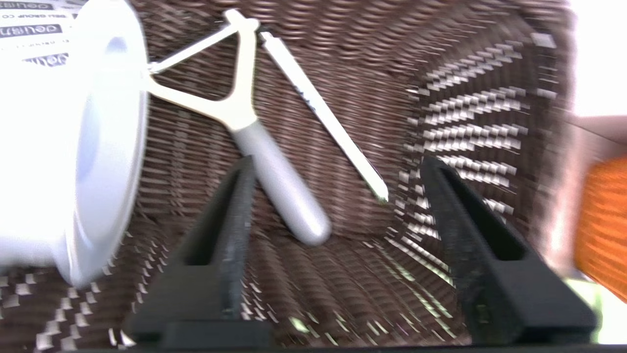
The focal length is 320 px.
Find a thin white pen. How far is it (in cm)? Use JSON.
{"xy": [275, 47], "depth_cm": 21.4}
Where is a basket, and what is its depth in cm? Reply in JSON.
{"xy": [438, 74], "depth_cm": 23.5}
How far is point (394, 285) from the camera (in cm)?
18.8
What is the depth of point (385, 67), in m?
0.24
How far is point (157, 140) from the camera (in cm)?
19.1
